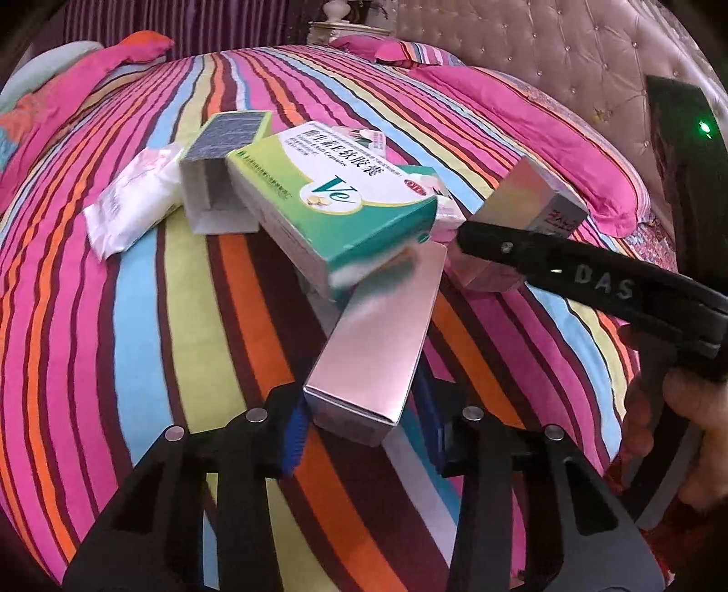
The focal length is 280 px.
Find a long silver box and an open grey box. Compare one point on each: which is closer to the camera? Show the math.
Long silver box: at (377, 337), depth ≈ 9.4 cm
Open grey box: at (218, 178), depth ≈ 12.8 cm
Compare the depths: 9.4 < 12.8
Closer: long silver box
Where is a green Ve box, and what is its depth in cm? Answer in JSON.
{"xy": [331, 200], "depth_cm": 9.8}
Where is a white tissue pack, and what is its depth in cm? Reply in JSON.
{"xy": [132, 200], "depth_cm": 12.1}
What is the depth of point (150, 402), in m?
0.096
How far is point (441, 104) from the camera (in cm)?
45.8
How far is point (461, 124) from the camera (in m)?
0.396
